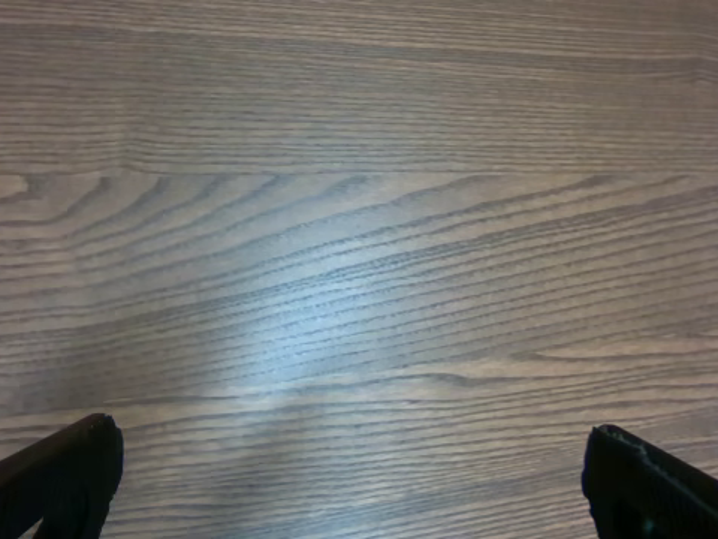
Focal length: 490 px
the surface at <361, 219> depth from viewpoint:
30 centimetres.
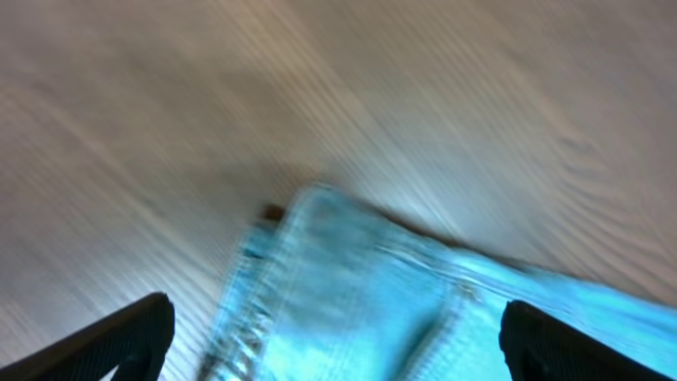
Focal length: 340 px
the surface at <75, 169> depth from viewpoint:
24 centimetres.
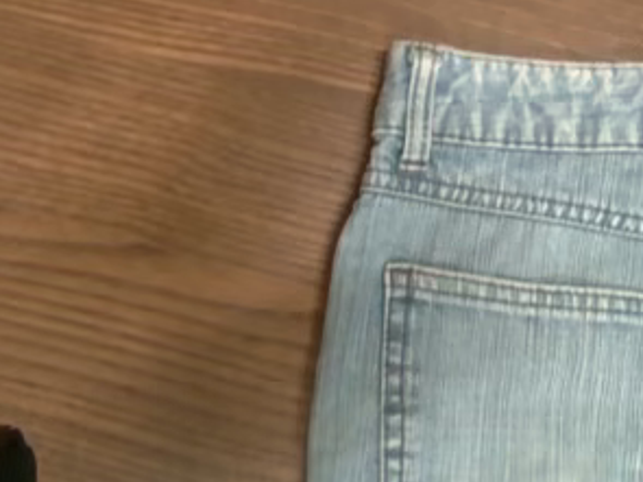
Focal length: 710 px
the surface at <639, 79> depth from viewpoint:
30 centimetres.
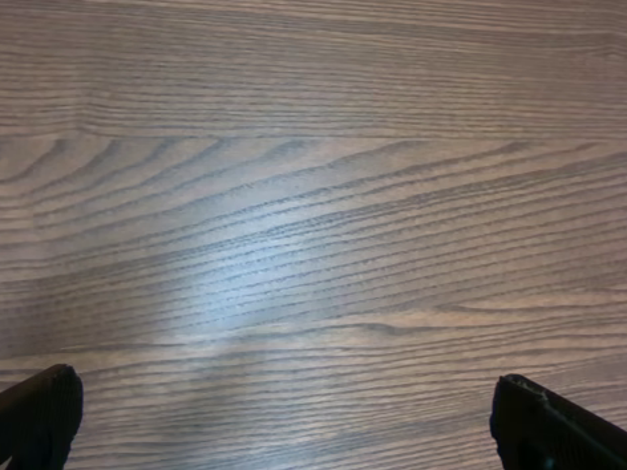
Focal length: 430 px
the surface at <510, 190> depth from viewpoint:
34 centimetres.
